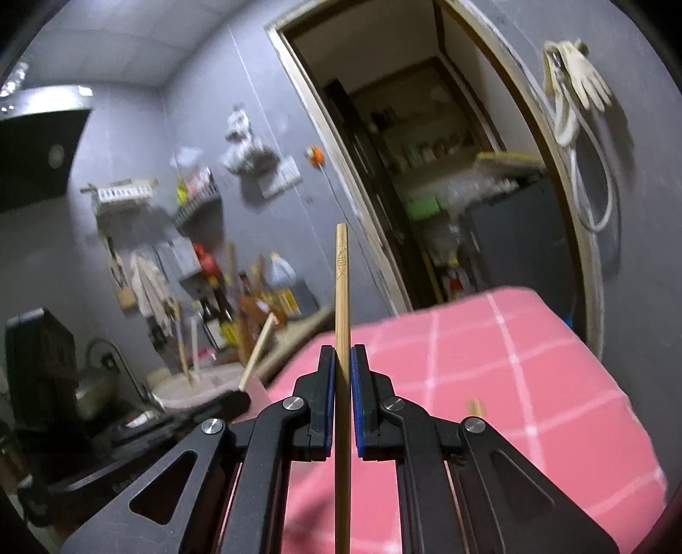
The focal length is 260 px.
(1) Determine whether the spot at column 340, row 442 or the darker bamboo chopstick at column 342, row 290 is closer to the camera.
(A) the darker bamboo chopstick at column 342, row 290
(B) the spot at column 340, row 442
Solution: (B) the spot at column 340, row 442
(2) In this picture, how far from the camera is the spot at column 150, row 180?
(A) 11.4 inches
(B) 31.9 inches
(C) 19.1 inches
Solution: (B) 31.9 inches
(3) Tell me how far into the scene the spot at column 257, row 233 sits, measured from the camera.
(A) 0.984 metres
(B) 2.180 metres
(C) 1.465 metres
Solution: (A) 0.984 metres
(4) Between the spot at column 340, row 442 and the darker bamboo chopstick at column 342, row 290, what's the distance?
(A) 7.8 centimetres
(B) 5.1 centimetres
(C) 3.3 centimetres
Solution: (A) 7.8 centimetres
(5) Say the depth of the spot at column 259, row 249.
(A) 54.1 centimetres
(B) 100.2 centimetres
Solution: (B) 100.2 centimetres
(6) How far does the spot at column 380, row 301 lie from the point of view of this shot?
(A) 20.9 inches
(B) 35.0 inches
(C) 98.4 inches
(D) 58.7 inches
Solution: (B) 35.0 inches
